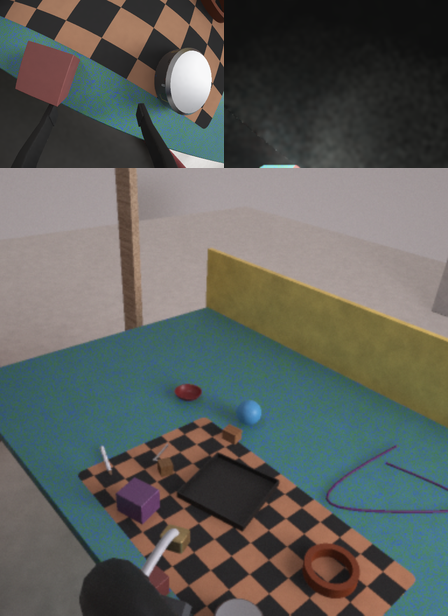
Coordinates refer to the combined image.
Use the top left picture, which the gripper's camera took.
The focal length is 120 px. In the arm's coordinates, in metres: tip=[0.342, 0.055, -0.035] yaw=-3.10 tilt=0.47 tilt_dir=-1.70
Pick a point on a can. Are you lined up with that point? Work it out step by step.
Can: at (183, 80)
Where the gripper would land: (95, 104)
Offset right in the picture ~ 0.097 m
Offset up in the picture ~ 0.032 m
Picture right, in the arm's axes = (cos(yaw), sin(yaw)) = (cos(-3.10), sin(-3.10)) = (-0.999, -0.042)
Picture up, in the arm's axes = (-sin(yaw), cos(yaw)) = (0.042, -0.999)
Move = offset right * picture right + offset up * picture up = 0.097 * (-0.999, -0.042) + 0.032 * (0.042, -0.999) = (-0.096, -0.036) m
Goal = tip + move = (0.342, 0.055) + (-0.096, -0.036) = (0.246, 0.019) m
Length of the move = sqrt((-0.096)**2 + (-0.036)**2) = 0.103 m
Lined up (within 0.02 m)? 0.103 >= 0.02, so no
